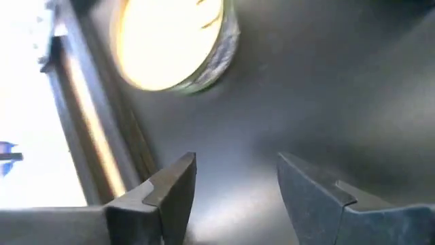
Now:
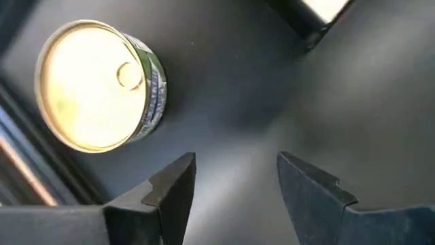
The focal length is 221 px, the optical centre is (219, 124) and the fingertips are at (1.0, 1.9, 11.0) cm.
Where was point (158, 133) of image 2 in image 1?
[216, 90]
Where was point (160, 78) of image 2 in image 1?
[235, 25]
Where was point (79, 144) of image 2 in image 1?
[134, 81]
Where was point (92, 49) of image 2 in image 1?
out of view
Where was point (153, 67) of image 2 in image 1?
[232, 8]
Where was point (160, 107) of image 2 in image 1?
[226, 62]
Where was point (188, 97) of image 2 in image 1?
[254, 56]
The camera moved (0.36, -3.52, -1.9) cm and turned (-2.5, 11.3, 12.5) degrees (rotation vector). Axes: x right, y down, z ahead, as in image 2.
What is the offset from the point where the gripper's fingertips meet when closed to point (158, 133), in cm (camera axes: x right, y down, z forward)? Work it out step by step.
Match in image 1: (216, 90)
Lens distortion: small
Corrected for the turn = (216, 90) rotated by (2.5, -11.3, -12.5) degrees = (163, 85)
Parallax in y = 85 - 133 = -48 px
Pixels from centre = 85 - 124 = -39 px
Depth = (focal length × move down - pixels from centre × move ahead) / parallax = (221 × (-3.52) - (-39) × (-1.9)) / (-48) = (-777.92 - 74.1) / (-48) = -852.02 / (-48) = 17.8 cm
Right of the camera = (x - centre x) × depth / focal length = (158 - 219) × 17.8 / 221 = -4.9 cm
Down from the camera = (y - centre y) × depth / focal length = (133 - 124) × 17.8 / 221 = 0.7 cm
From the fingertips = (right, down, depth) - fingertips = (-4.9, 0.7, 17.8) - (1.0, 1.9, 11.0) = (-5.9, -1.2, 6.8) cm
Would the fingertips close on that exact spot? no
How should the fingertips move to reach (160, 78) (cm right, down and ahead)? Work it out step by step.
Match in image 1: (235, 25)
Lens distortion: small
Corrected for the turn = (235, 25) rotated by (2.5, -11.3, -12.5) degrees = (168, 15)
Parallax in y = 15 - 78 = -63 px
Pixels from centre = 15 - 124 = -109 px
Depth = (focal length × move down - pixels from centre × move ahead) / parallax = (221 × (-3.52) - (-109) × (-1.9)) / (-63) = (-777.92 - 207.1) / (-63) = -985.02 / (-63) = 15.6 cm
Right of the camera = (x - centre x) × depth / focal length = (160 - 219) × 15.6 / 221 = -4.2 cm
Down from the camera = (y - centre y) × depth / focal length = (78 - 124) × 15.6 / 221 = -3.2 cm
From the fingertips = (right, down, depth) - fingertips = (-4.2, -3.2, 15.6) - (1.0, 1.9, 11.0) = (-5.2, -5.1, 4.6) cm
Would the fingertips close on that exact spot? no
